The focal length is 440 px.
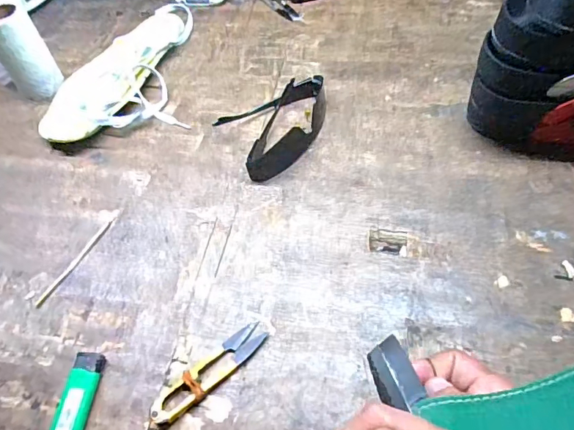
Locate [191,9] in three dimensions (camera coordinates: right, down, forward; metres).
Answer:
(-0.136, -0.292, 0.632)

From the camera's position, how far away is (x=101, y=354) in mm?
355

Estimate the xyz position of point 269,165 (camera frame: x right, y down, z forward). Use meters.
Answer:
(-0.018, -0.049, 0.440)

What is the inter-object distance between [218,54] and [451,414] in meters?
0.499

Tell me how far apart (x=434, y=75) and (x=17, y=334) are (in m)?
0.497

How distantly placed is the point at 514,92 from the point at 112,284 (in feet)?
1.311

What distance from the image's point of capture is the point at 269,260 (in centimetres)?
39.5

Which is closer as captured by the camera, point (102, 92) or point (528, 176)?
point (528, 176)

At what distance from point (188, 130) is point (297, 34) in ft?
0.666

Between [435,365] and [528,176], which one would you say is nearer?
[435,365]

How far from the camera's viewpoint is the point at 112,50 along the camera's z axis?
54.3 cm

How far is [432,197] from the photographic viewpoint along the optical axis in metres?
0.415

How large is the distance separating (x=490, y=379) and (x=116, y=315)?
29.1 cm

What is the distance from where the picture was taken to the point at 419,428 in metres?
0.201

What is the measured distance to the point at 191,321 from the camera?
1.209 ft

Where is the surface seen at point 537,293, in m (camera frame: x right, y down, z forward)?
(0.199, 0.062, 0.350)

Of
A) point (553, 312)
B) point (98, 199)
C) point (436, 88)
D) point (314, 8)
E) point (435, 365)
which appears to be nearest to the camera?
point (435, 365)

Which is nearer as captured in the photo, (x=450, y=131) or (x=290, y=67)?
(x=450, y=131)

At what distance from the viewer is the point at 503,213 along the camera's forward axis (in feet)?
1.297

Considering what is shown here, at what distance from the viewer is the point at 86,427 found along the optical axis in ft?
1.065

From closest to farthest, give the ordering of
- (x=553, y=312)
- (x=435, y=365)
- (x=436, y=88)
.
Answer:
1. (x=435, y=365)
2. (x=553, y=312)
3. (x=436, y=88)

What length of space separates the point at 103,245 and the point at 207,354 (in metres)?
0.157

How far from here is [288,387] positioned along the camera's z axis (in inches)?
13.00
